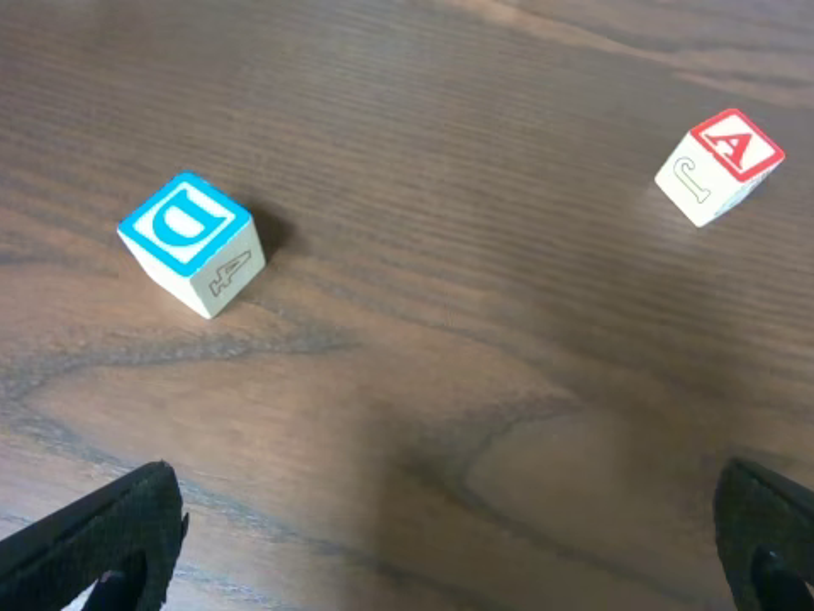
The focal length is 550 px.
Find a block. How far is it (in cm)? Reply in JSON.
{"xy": [190, 236], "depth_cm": 16.6}
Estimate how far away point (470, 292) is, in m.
0.203
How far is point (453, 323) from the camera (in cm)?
19.7
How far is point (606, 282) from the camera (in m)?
0.212
